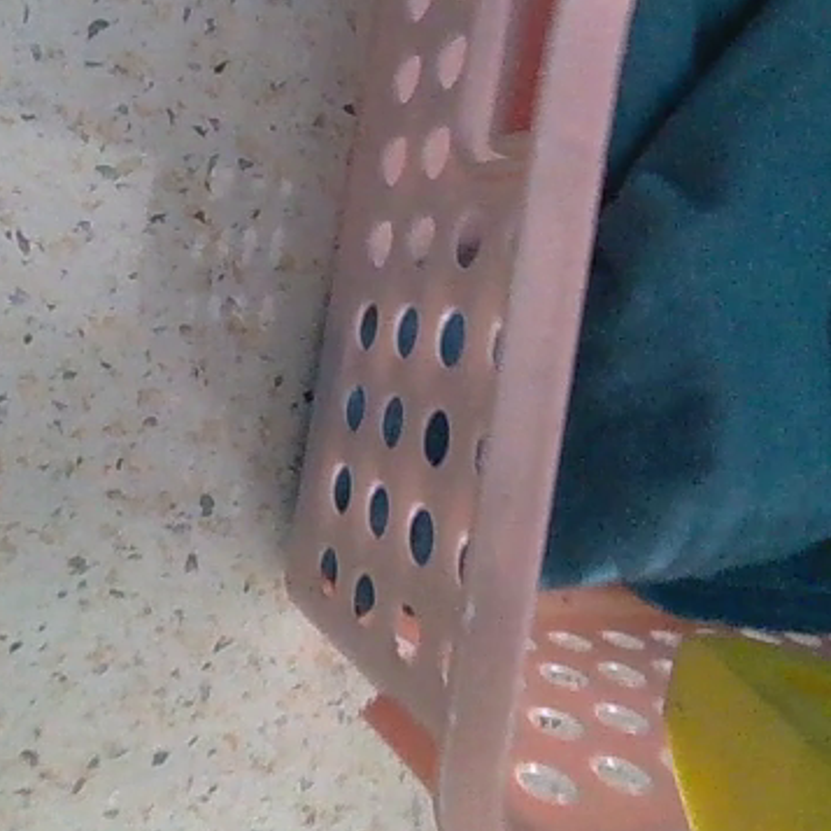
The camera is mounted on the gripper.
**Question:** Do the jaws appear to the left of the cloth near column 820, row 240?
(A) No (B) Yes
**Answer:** (B) Yes

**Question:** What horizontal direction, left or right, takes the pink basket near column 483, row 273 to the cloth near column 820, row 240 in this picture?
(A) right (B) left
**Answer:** (A) right

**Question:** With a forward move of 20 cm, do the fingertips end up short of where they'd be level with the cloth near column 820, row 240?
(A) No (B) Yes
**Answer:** (A) No

